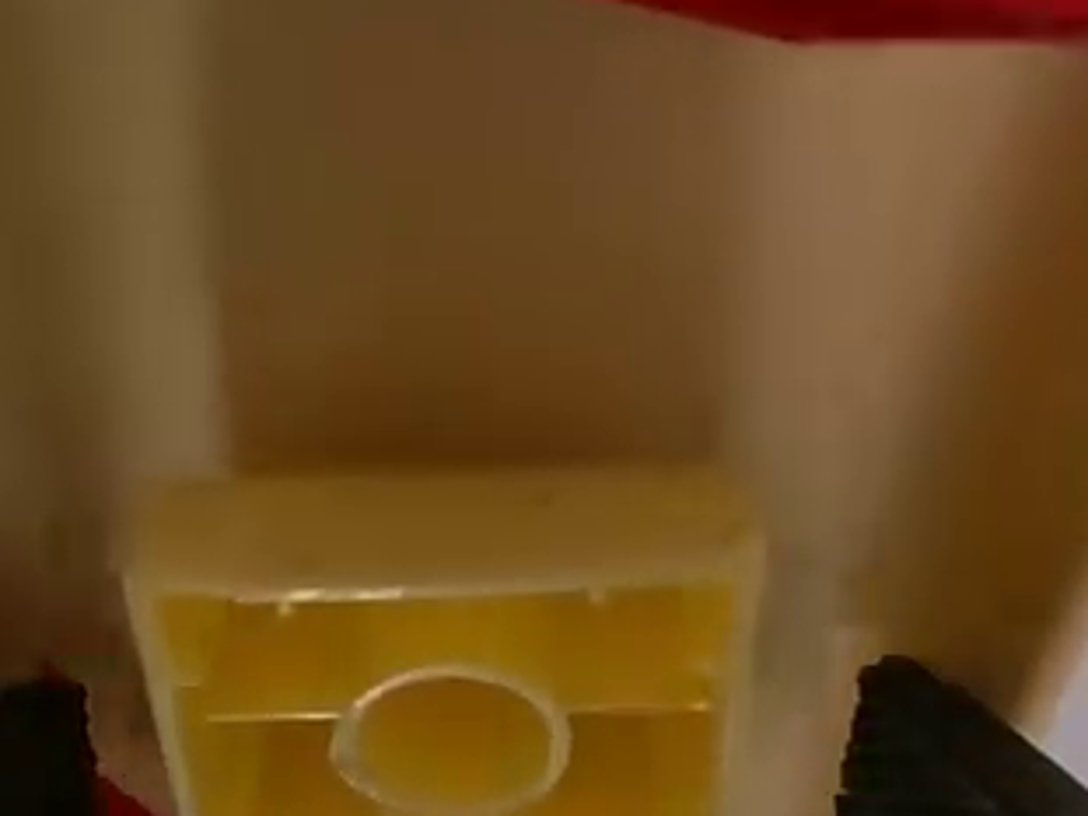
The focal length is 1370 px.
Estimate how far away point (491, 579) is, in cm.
8.4
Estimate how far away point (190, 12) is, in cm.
7.9
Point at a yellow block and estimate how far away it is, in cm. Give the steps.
Location: (456, 758)
Edges: (173, 773), (725, 773)
Apparent size = 725 − 173 = 552 px
Real size ≈ 3.7 cm
Distance = focal length × real size / apparent size = 1370 × 3.7 / 552 = 9.2 cm
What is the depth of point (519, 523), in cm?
8.7
